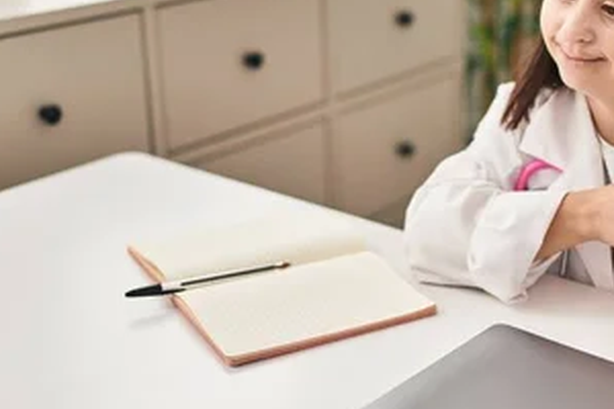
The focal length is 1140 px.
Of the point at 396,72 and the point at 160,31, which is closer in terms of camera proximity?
the point at 160,31

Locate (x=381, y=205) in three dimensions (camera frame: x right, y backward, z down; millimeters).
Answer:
(156, -2386, 2)

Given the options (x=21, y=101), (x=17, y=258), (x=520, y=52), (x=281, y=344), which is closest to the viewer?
(x=281, y=344)

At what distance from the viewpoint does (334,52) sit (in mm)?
2145

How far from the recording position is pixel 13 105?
1.67m

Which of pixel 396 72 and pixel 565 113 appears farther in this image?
pixel 396 72

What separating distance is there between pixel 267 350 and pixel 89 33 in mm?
856

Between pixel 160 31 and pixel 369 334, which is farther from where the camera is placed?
pixel 160 31

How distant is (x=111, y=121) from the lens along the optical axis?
181cm

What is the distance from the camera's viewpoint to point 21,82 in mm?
1672

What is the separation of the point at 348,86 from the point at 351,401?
133 centimetres

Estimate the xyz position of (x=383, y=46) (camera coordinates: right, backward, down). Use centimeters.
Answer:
(15, -225, -31)

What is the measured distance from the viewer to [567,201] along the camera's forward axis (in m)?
1.11

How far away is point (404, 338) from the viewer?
3.44ft

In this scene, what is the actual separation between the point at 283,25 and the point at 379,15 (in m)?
0.27

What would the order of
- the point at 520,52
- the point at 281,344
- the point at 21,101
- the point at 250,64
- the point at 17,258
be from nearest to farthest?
the point at 281,344
the point at 17,258
the point at 21,101
the point at 250,64
the point at 520,52

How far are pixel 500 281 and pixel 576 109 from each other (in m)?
0.21

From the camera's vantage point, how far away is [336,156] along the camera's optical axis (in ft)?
7.26

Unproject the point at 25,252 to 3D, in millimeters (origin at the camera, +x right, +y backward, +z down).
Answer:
(-301, -1269, 52)

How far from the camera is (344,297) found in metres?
1.12

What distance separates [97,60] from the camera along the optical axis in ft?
5.76

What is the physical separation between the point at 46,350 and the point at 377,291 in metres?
0.32

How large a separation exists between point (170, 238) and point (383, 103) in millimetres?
1104
